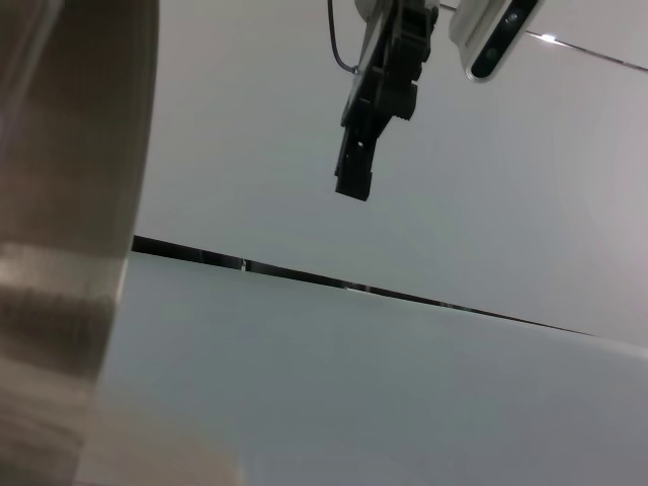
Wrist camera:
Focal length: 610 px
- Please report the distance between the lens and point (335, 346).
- It's about 83.9cm away.
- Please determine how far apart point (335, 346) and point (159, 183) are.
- The distance is about 33.2cm.
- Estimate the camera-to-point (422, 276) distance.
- Close to 97.0cm.
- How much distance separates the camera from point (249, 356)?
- It's roughly 77.2cm from the lens.
